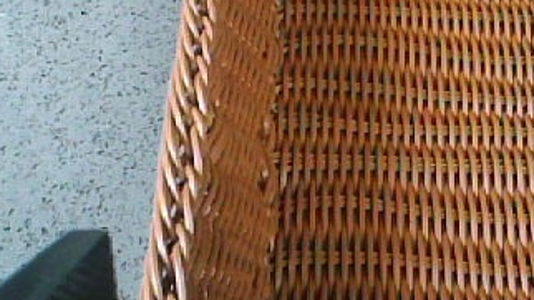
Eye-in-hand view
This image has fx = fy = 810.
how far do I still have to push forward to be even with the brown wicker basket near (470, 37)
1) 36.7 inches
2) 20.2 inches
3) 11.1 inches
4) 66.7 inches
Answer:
3)
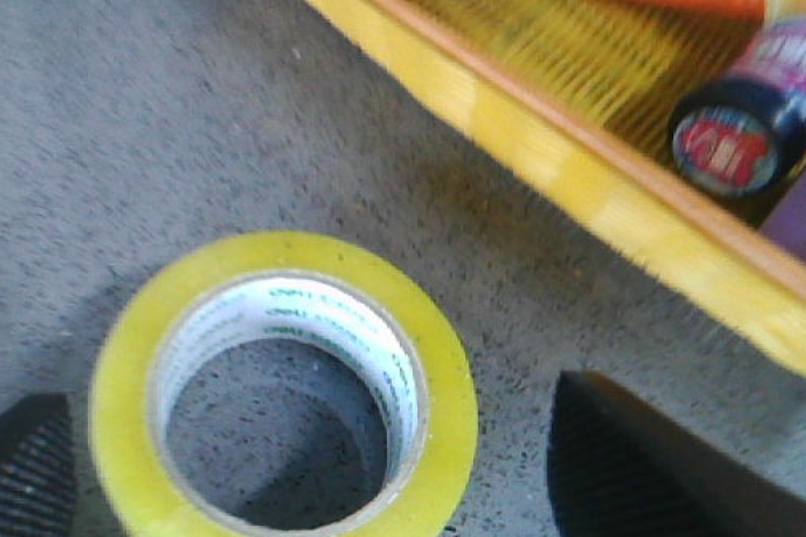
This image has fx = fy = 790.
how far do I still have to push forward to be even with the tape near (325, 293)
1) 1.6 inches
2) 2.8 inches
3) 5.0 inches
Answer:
3)
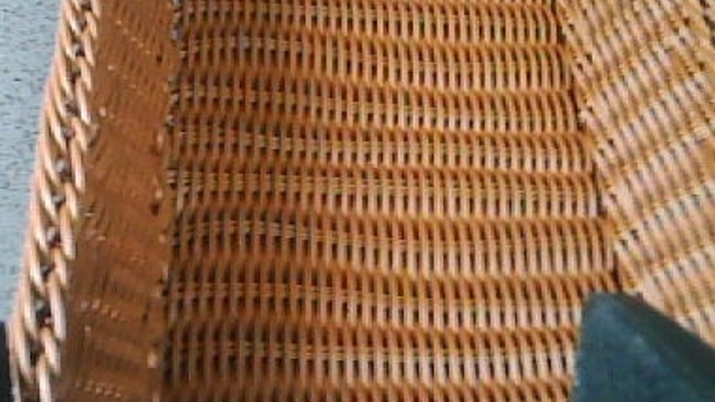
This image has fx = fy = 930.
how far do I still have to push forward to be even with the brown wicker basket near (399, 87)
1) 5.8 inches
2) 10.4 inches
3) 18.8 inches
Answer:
2)
